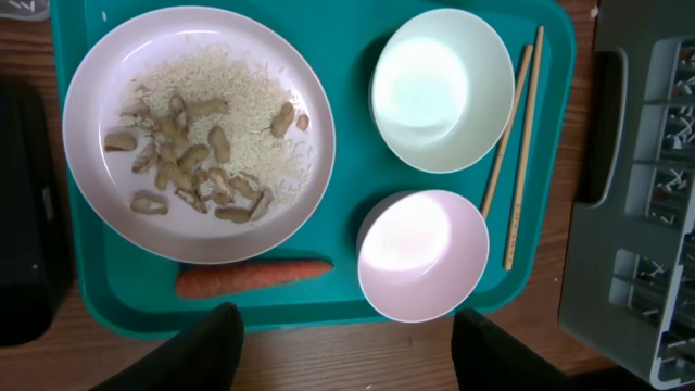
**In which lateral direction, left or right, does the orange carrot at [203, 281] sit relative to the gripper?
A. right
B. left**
B

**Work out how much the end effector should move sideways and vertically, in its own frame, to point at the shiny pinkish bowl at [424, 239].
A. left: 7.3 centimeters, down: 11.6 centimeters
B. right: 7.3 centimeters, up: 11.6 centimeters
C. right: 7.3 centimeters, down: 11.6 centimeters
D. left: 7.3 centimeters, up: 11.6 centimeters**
C

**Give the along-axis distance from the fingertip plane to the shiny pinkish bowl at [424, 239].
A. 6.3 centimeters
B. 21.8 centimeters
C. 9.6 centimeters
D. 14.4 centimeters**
B

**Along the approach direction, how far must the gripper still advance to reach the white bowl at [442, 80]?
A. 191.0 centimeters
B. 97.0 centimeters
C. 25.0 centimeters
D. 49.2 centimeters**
C

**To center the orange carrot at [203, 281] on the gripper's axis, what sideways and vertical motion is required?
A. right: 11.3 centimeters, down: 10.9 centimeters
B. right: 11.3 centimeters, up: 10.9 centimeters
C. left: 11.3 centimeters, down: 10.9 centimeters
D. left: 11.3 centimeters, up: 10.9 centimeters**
C

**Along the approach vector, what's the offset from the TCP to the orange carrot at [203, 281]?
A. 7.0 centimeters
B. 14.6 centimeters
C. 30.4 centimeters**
B

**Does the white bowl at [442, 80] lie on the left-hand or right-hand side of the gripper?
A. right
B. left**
A

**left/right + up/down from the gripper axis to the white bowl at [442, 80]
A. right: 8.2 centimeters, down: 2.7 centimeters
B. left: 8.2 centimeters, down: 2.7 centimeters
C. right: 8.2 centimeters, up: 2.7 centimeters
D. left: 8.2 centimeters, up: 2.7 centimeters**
C

